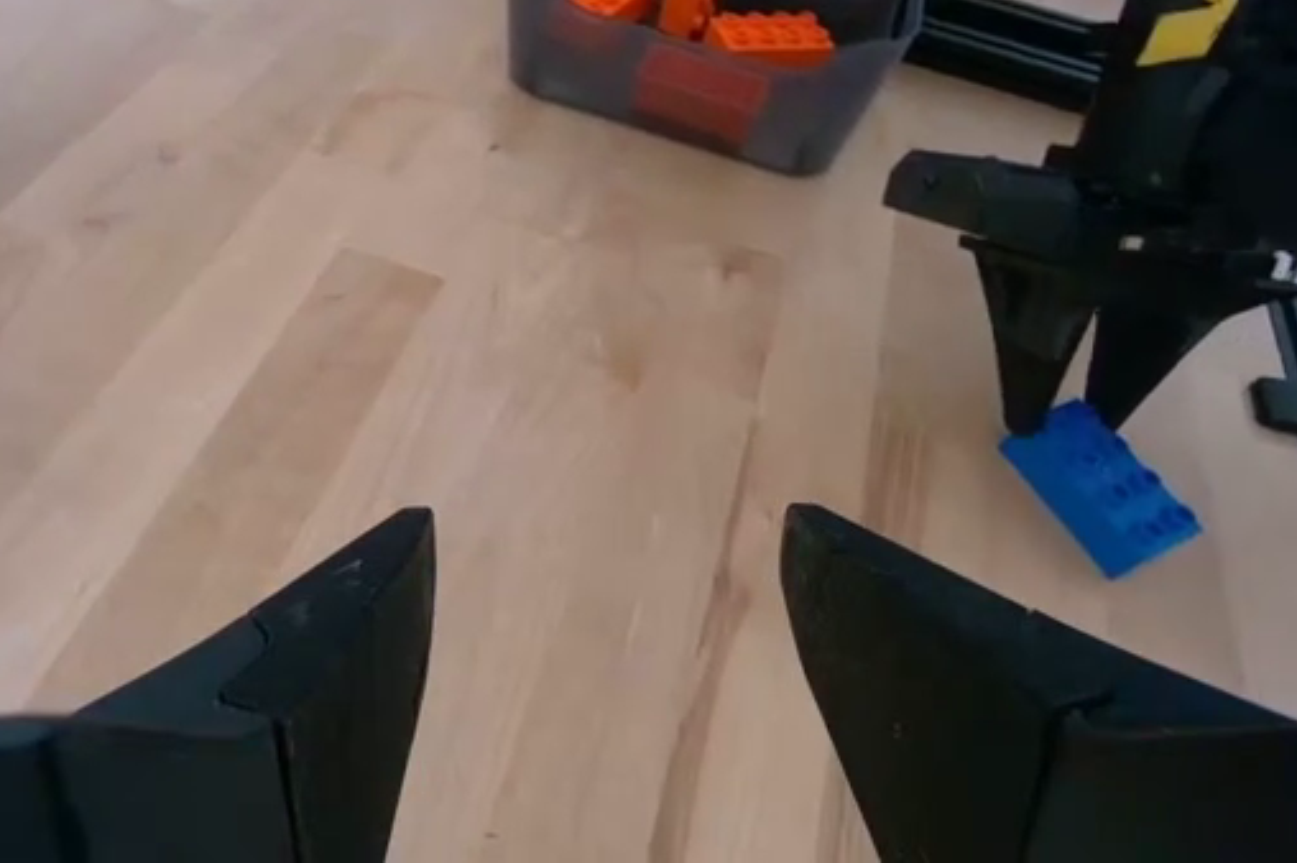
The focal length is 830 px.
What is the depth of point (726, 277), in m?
0.375
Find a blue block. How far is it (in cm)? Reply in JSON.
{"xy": [1104, 494], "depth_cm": 30.7}
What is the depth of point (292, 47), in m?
0.438
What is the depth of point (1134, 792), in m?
0.051
